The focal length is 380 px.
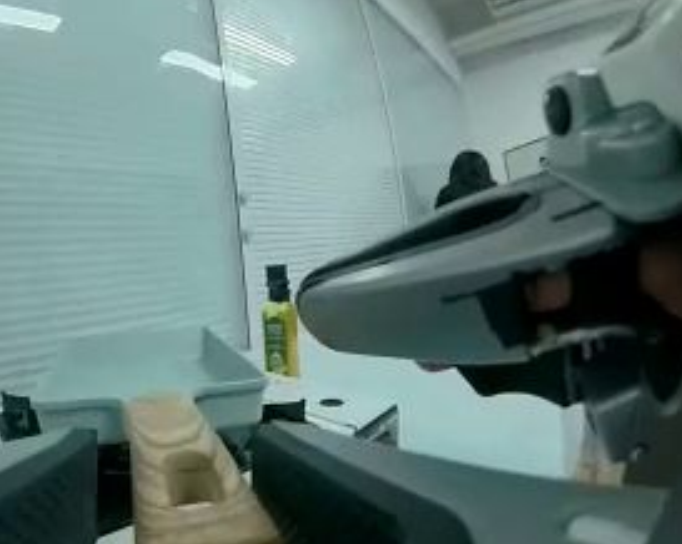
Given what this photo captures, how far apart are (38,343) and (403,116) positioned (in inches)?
72.24

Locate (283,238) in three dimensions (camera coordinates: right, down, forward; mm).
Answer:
(-151, -92, 1036)

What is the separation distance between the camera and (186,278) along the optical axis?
29.48 inches

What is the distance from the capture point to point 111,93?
1.944 feet

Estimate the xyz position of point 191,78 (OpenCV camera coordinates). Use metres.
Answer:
(-0.316, -0.456, 0.768)

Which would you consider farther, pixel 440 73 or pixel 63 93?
pixel 440 73

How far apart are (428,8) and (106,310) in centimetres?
305.7

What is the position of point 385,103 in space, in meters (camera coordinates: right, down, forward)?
(0.235, -0.747, 1.710)

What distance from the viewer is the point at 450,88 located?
2.799 m

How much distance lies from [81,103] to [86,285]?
1.148 feet

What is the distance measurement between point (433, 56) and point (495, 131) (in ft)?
3.060

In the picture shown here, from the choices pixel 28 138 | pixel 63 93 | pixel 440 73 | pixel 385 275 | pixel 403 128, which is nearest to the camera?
pixel 385 275

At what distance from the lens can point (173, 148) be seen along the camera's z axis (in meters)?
0.724

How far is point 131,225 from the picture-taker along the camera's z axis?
2.076 ft

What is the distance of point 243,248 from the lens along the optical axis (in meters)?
0.898

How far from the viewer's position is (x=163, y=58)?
0.702m

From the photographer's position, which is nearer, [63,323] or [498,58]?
[63,323]

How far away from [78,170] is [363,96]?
1256 millimetres

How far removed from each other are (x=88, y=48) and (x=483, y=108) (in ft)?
10.456

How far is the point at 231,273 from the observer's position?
86.3 centimetres

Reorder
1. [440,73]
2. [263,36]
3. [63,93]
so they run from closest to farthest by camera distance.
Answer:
1. [63,93]
2. [263,36]
3. [440,73]

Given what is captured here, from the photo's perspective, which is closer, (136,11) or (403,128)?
(136,11)

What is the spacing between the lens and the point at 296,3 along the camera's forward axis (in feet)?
3.867
